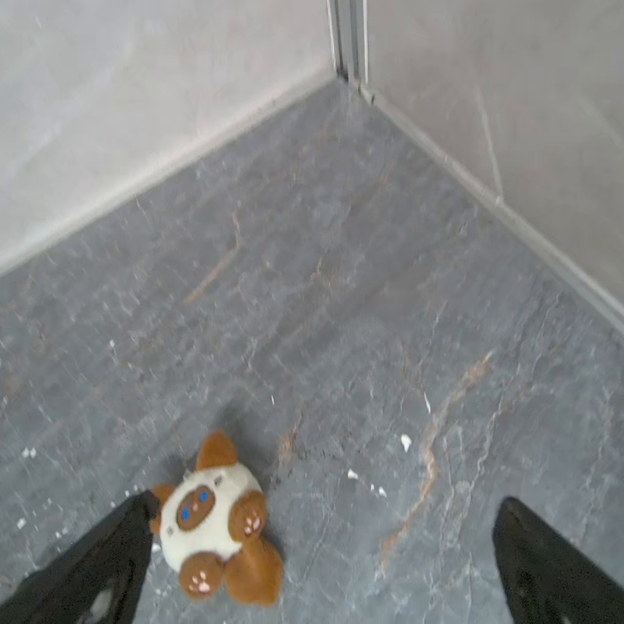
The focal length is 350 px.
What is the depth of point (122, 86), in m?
0.375
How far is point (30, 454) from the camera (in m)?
0.313
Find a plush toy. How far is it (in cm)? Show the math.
Pixel: (207, 523)
Edge pixels: (164, 555), (265, 508)
Apparent size = √((265 - 164)² + (555 - 508)²) = 111 px
Physical size ≈ 7.4 cm
Depth = focal length · physical size / apparent size = 350 · 7.4 / 111 = 23.3 cm
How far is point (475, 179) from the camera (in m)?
0.415
